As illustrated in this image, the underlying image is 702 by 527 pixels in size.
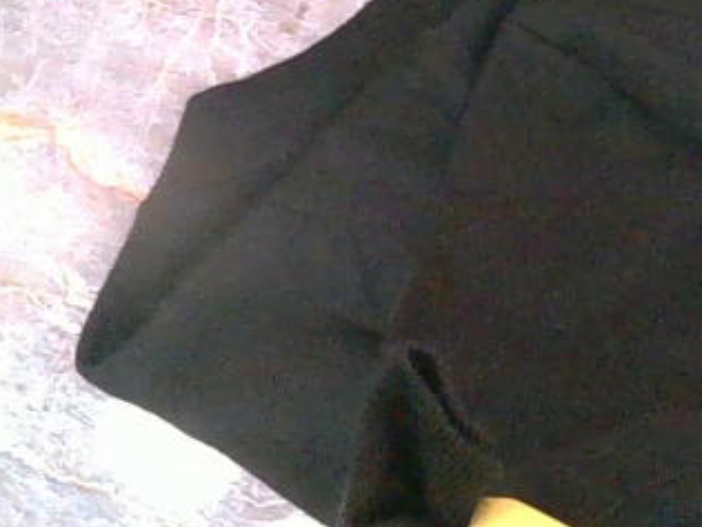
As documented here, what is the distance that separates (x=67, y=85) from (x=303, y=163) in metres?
0.062

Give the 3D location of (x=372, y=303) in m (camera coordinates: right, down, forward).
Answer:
(0.006, 0.010, 0.216)

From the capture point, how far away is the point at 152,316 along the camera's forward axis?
21.7cm

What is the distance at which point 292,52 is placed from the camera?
0.215m

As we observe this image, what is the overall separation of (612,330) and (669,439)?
3.1 cm

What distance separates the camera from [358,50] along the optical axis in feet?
0.691

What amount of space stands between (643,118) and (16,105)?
0.154 m

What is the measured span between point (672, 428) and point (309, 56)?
127 millimetres

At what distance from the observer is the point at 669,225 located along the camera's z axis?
0.681 feet

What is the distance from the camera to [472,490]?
90mm

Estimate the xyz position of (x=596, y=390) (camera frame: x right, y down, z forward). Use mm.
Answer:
(61, 31, 211)

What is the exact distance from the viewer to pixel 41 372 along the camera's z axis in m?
0.226

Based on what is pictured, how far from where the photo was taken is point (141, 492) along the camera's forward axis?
22.5 cm

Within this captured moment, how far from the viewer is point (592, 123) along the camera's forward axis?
20.8 cm

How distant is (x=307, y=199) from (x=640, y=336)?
0.088 metres

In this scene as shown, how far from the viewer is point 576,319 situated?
21.1 centimetres

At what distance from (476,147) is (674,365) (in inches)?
2.85

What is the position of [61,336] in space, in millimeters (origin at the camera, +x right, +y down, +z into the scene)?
(-71, 18, 225)
